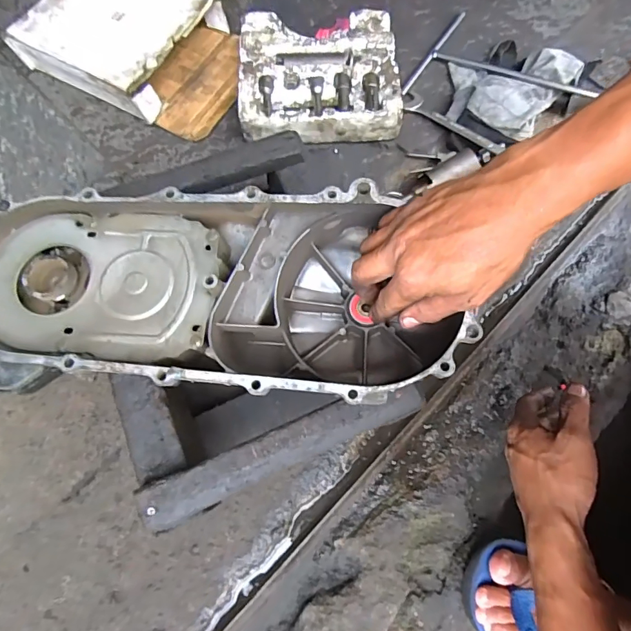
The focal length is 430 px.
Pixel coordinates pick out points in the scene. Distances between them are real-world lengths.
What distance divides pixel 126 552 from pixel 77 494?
81 millimetres

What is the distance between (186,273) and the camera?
366 mm

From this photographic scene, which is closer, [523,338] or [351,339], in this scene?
[351,339]

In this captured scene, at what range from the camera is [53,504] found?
1.619 feet

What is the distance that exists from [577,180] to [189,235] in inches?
11.47

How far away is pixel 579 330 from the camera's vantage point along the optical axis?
0.544 meters

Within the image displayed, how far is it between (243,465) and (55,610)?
0.283 metres

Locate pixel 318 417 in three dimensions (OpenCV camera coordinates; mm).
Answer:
(4, 83, 364)

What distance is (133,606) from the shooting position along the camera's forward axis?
464 millimetres

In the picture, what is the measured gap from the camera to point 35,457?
0.508m

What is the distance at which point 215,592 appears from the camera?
47.1cm

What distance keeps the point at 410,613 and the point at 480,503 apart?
13.4 cm

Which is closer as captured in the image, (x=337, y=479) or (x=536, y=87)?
(x=337, y=479)

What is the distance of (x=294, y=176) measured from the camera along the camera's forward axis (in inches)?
17.94

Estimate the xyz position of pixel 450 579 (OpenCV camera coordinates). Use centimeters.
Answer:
(14.7, 28.2, 47.4)

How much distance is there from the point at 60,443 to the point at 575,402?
532mm

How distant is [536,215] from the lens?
0.839 feet

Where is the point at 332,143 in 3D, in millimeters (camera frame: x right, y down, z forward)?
(25, -241, 592)

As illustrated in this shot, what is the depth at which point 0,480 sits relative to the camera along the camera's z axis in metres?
0.502

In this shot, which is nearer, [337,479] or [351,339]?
[351,339]

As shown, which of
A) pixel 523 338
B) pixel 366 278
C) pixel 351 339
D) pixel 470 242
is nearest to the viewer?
pixel 470 242

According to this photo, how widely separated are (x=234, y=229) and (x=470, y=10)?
58.2 cm

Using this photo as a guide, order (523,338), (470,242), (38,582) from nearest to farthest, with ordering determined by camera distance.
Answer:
(470,242), (38,582), (523,338)
